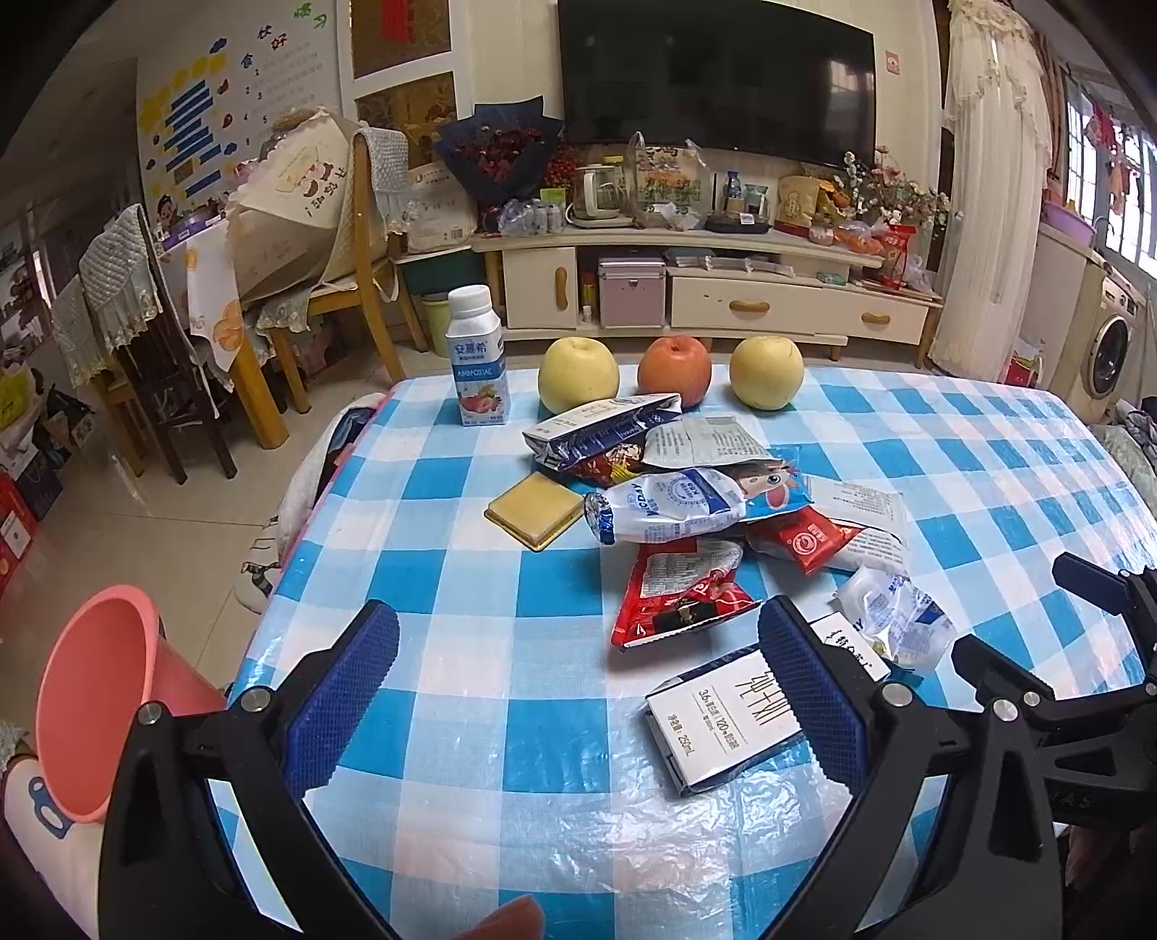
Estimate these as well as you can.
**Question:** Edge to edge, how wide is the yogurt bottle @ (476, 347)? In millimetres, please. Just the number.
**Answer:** 51

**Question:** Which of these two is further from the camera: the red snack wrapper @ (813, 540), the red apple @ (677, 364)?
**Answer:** red apple

